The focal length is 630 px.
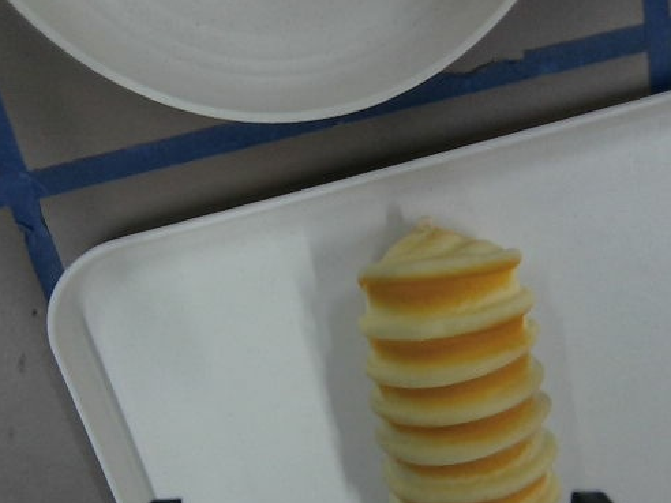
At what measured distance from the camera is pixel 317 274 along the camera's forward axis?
0.803ft

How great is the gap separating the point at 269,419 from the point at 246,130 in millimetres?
116

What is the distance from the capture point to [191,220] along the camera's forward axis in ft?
0.744

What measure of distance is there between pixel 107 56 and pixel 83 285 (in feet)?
0.276

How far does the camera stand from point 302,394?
25.7 centimetres

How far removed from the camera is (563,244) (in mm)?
253

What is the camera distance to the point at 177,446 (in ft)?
0.839

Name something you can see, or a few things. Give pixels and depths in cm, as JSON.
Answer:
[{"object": "bread", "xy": [460, 404], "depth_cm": 21.3}]

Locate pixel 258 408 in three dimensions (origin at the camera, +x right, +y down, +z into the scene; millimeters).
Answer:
(-31, 64, 256)

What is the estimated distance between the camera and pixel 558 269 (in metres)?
0.255

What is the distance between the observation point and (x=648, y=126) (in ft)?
0.802

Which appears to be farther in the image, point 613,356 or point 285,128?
point 613,356

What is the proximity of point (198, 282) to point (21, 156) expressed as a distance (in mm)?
76

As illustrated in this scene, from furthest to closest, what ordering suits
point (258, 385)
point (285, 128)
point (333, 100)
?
point (258, 385)
point (285, 128)
point (333, 100)

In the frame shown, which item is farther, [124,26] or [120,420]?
[120,420]

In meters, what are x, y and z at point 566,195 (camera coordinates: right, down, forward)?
(0.089, -0.022, 0.248)

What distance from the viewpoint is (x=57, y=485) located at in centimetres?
25.6

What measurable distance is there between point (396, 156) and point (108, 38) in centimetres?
10.6
